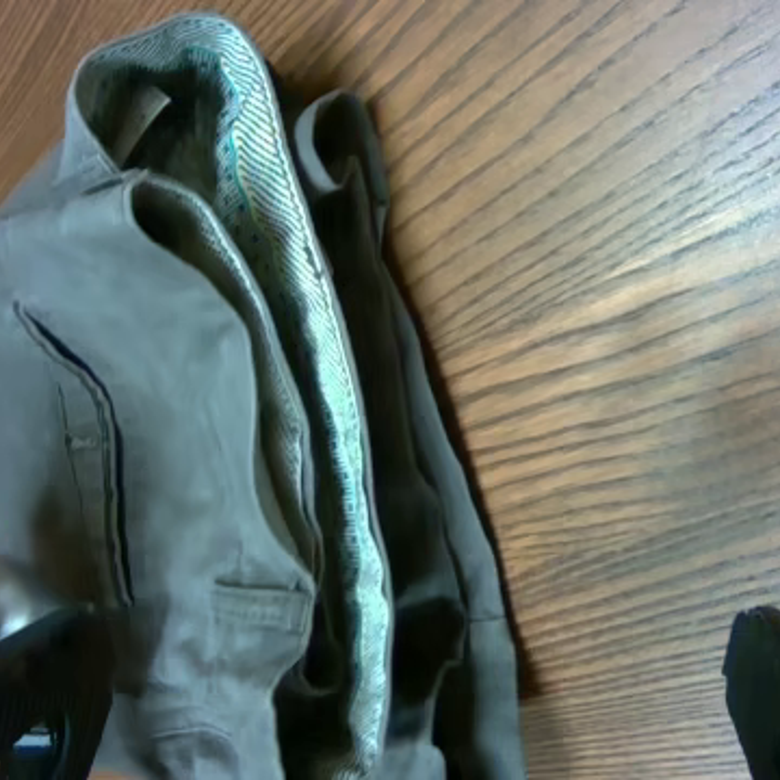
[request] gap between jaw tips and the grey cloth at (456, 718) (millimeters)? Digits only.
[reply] 165
